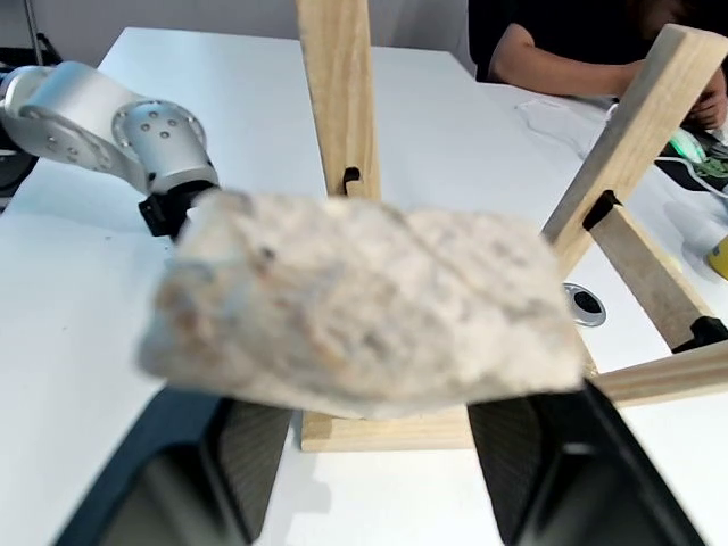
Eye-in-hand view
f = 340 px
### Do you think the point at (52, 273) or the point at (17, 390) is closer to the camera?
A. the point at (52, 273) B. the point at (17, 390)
B. the point at (17, 390)

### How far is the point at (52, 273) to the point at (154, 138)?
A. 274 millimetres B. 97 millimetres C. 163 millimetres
C. 163 millimetres

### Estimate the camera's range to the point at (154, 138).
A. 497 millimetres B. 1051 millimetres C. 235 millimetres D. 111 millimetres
C. 235 millimetres

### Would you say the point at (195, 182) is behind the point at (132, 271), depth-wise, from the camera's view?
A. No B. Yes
A. No

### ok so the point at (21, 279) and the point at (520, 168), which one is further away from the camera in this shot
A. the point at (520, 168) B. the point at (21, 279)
A. the point at (520, 168)

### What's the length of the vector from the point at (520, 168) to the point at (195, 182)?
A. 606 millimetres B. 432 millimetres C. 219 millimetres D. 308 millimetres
B. 432 millimetres

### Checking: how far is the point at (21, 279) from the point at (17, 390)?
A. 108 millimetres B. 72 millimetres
A. 108 millimetres

